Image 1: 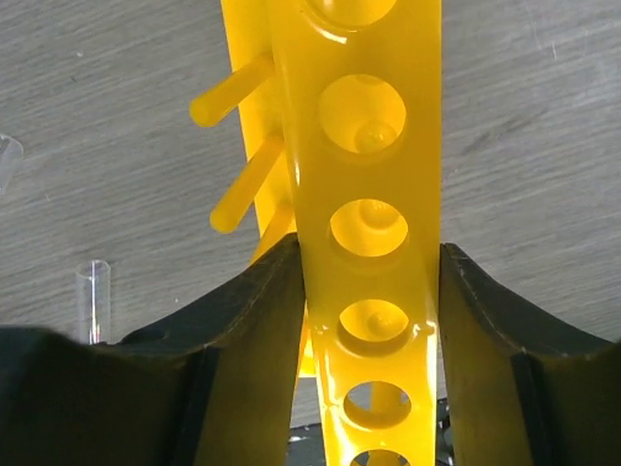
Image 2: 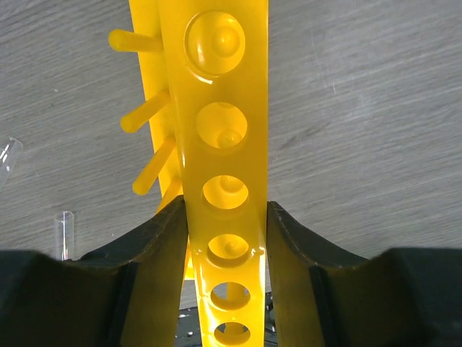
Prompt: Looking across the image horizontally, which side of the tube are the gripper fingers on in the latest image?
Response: Right

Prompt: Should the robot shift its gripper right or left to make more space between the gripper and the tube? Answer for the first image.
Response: Right

